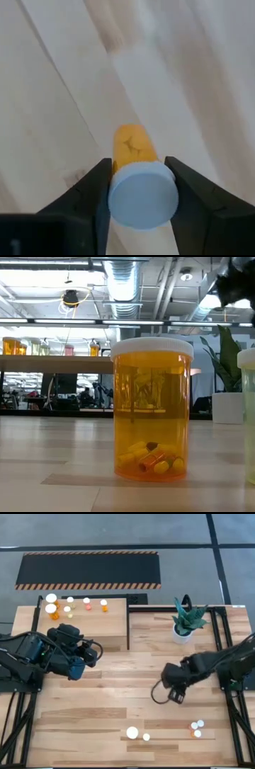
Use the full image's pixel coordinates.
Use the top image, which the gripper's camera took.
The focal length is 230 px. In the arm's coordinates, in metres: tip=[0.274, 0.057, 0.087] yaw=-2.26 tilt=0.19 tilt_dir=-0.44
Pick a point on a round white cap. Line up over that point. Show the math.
Round white cap: pixel (137, 186)
Spot straight below the gripper: (136, 167)
Offset right in the picture ≈ -0.001 m
Offset up in the picture ≈ 0.003 m
Picture right, in the arm's axes = (cos(yaw), sin(yaw)) = (cos(-2.26), sin(-2.26)) = (-0.636, -0.772)
Picture up, in the arm's axes = (-sin(yaw), cos(yaw)) = (0.772, -0.636)
Move = offset right × picture right + offset up × picture up = -0.001 × (-0.636, -0.772) + 0.003 × (0.772, -0.636) = (0.003, -0.001) m
New position = tip + move = (0.274, 0.057) + (0.003, -0.001) = (0.277, 0.056) m
Distance to move = √(0.003² + (-0.001)²) = 0.003 m
Lined up already (within 0.02 m)? 0.003 < 0.02, so yes
